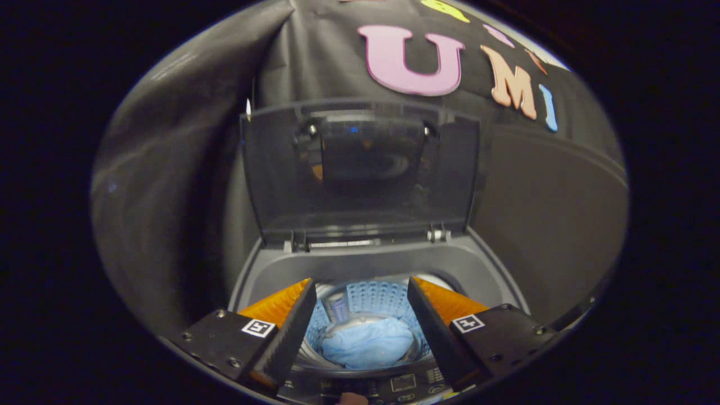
### Give an estimate of the distance between pixel (x=225, y=134) and pixel (x=362, y=118). I need it in centimetres. Leave out the unit.
25.3

### Camera-to-pixel (x=256, y=183) range? I need it in centimetres. Leave out the unit.
22.9

### is pixel (x=362, y=118) further away than 16 centimetres from cam
Yes.

### Range to pixel (x=330, y=244)? I need it in centimetres. Leave out the unit.
26.8

### Report the point-to-point distance between pixel (x=216, y=171) and pixel (x=241, y=275). I need it in centimetres. Leave out the unit.
20.5

